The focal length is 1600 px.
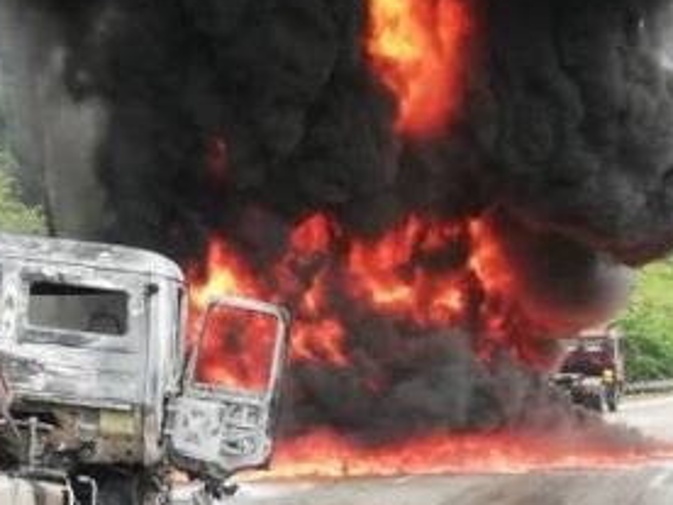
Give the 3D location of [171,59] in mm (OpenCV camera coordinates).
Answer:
(-2452, -2861, 24074)

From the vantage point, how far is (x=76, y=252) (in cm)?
1040

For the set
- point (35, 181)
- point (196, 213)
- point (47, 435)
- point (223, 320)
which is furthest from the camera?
point (35, 181)

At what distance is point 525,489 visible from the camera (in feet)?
55.9

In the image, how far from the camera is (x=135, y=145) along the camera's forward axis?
23643 mm

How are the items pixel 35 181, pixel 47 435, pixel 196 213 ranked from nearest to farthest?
pixel 47 435, pixel 196 213, pixel 35 181

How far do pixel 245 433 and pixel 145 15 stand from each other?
14526 mm

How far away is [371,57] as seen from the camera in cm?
2528

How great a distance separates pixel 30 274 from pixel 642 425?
73.0ft

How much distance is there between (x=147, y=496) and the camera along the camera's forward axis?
10367mm

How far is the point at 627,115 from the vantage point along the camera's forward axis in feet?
86.5

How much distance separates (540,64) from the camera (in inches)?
1013

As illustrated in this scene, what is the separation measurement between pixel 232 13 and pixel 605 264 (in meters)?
8.76

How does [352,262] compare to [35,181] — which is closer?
[352,262]

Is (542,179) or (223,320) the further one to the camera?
(542,179)

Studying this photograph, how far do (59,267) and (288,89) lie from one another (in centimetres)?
1330

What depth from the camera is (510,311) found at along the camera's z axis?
27747 millimetres

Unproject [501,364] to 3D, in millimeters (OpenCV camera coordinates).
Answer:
(2654, 1807, 25690)

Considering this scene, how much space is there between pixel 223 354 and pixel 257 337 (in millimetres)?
375

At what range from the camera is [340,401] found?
22565mm

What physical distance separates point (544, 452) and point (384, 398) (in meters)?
2.44

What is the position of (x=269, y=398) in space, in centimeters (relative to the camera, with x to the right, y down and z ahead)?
(-46, 100, 1090)

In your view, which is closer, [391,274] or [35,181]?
[391,274]
